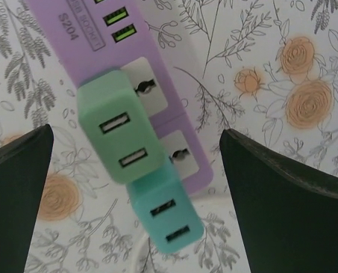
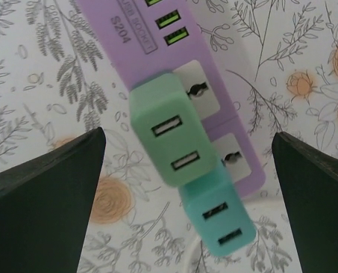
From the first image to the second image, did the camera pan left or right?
Left.

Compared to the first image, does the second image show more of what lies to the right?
No.

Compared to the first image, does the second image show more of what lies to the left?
Yes.

